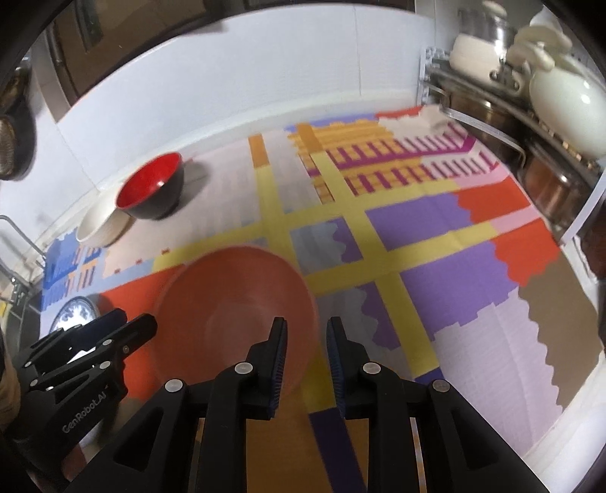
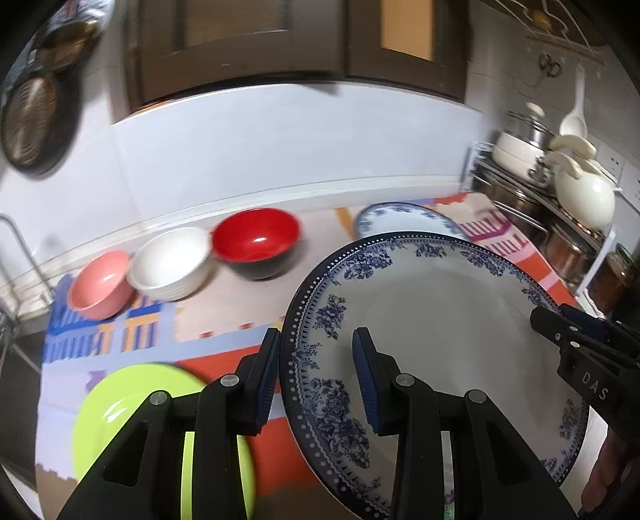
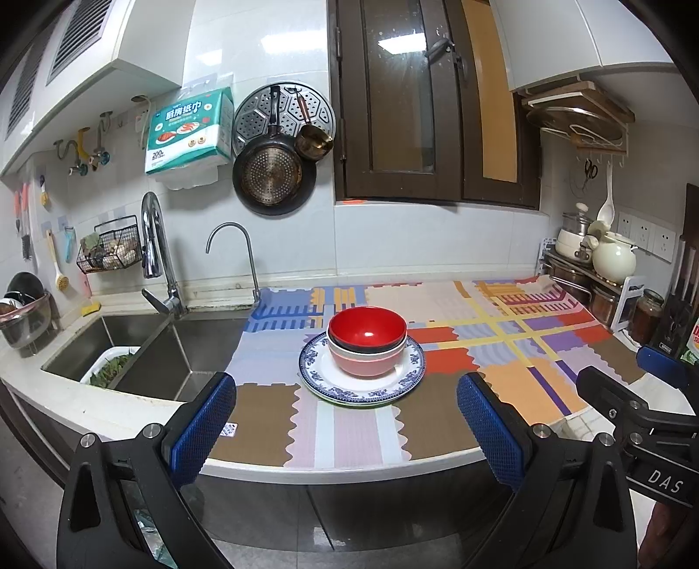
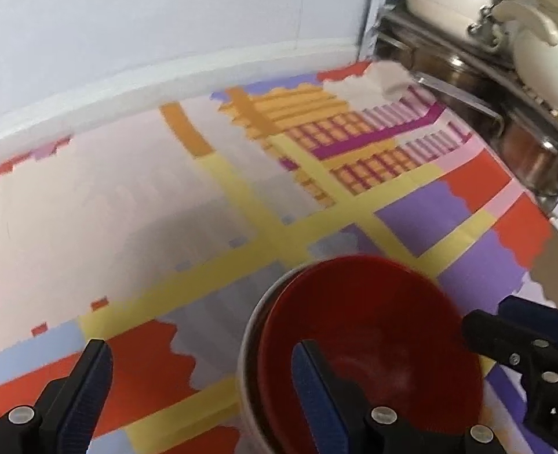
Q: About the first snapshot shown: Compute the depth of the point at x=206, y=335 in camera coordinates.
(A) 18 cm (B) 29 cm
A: (A) 18 cm
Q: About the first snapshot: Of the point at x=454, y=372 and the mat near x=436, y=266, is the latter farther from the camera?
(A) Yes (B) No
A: (A) Yes
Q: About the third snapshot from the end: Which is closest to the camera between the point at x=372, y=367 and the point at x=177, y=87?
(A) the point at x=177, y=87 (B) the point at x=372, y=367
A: (B) the point at x=372, y=367
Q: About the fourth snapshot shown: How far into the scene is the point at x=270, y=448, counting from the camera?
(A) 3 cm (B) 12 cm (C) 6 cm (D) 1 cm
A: (B) 12 cm
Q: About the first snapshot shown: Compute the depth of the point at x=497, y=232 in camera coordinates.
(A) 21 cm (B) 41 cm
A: (A) 21 cm
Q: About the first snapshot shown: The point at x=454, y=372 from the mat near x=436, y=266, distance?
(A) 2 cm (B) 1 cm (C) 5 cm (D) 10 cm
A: (D) 10 cm
